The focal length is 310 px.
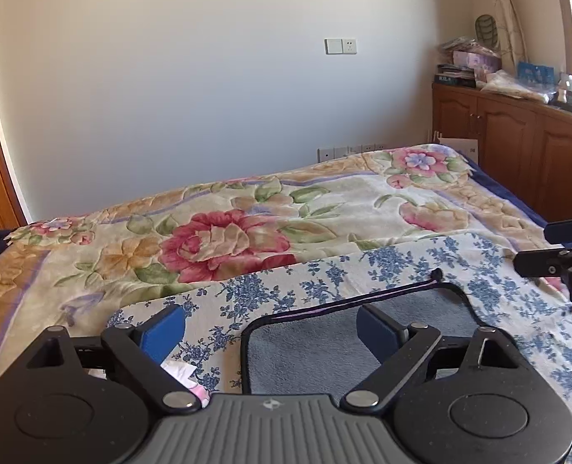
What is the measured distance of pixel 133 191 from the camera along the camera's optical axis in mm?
1537

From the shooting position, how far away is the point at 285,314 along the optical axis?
402 millimetres

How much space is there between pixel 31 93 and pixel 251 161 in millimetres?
1333

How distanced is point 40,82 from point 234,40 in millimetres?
1074

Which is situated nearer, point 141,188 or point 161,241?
point 161,241

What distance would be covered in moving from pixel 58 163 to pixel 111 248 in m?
1.191

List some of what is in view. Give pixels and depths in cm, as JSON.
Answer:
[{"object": "grey towel", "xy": [311, 347], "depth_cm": 34.0}, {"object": "flowered blanket", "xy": [227, 231], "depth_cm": 66.2}, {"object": "blue-and-white floral cloth", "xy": [311, 277], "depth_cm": 47.0}, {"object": "wooden cabinet", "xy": [519, 148], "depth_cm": 108.0}]

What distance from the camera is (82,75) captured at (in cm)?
117.8

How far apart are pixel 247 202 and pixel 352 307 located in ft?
1.467

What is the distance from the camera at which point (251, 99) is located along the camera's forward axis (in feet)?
4.789

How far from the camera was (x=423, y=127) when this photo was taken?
171.0cm

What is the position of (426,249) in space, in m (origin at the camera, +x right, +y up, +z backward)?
(0.244, -0.030, -0.501)

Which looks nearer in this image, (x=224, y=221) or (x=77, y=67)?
(x=224, y=221)

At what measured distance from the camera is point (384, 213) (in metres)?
0.664

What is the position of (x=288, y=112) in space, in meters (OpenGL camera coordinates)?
(0.016, 0.623, -1.529)

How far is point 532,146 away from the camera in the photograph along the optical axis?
1.004 metres

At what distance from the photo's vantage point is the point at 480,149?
1.356 metres

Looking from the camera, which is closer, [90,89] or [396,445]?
[396,445]
